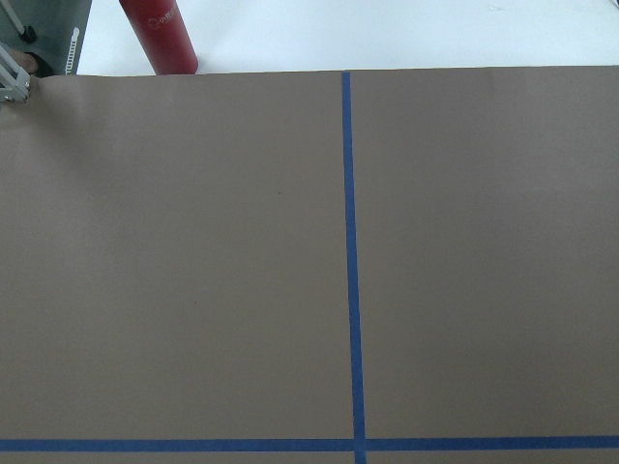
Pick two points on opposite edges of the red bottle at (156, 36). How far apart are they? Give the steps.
Real span: about 5.9 cm
Edges: (141, 42), (184, 26)
Span in the image = sqrt((184 - 141)^2 + (42 - 26)^2) = 46 px
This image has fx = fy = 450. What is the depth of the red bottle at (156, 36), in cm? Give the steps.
Depth = focal length * real span / span in the image = 450 * 5.9 / 46 = 57.7 cm
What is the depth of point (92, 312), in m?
0.440
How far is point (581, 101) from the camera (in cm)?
50.4
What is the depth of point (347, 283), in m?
0.442
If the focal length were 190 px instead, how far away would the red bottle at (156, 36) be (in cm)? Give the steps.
Depth = focal length * real span / span in the image = 190 * 5.9 / 46 = 24.4 cm
